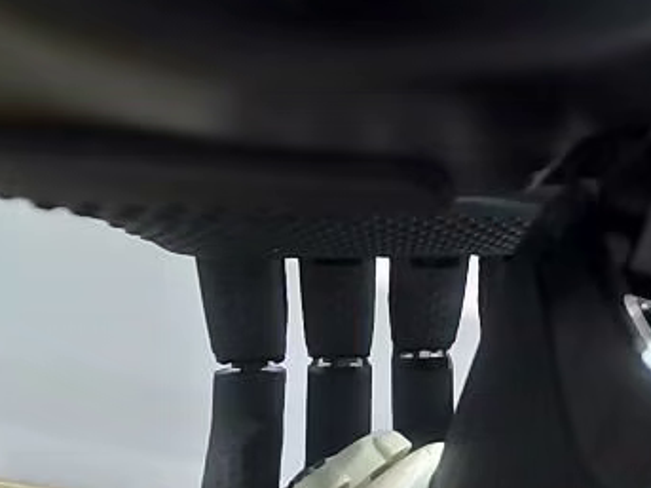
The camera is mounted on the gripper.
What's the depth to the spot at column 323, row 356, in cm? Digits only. 13.5
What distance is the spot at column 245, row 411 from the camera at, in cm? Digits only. 13.4
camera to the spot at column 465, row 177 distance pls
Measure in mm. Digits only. 61
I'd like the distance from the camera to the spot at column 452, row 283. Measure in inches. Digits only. 4.8
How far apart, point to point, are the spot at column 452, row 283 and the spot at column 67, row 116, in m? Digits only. 0.083
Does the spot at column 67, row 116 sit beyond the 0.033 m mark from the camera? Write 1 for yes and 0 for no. 1
